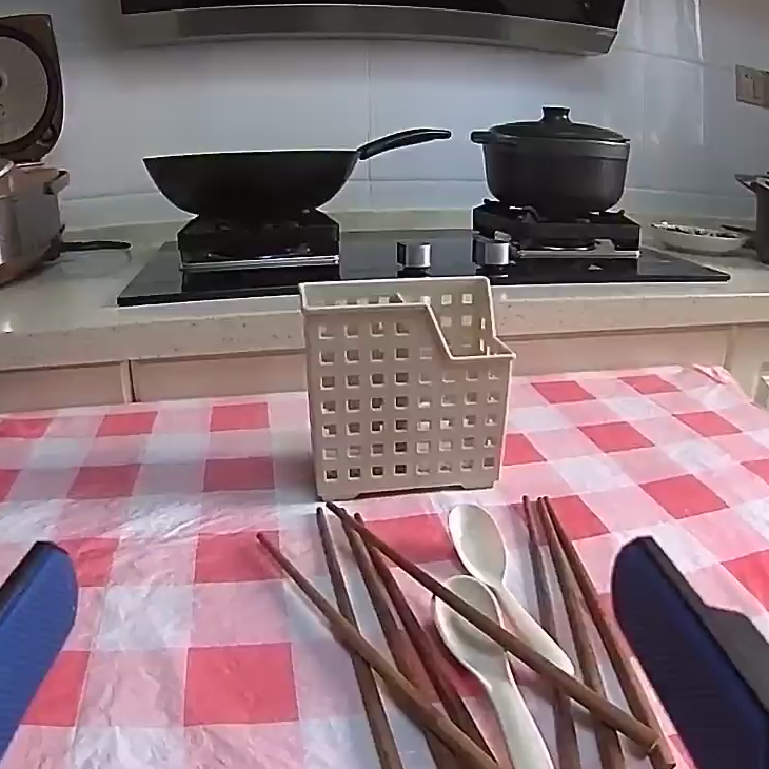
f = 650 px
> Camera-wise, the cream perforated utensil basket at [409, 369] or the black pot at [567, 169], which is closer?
cream perforated utensil basket
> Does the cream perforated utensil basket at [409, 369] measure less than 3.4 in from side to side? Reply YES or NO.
NO
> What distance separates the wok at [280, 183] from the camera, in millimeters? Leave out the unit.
802
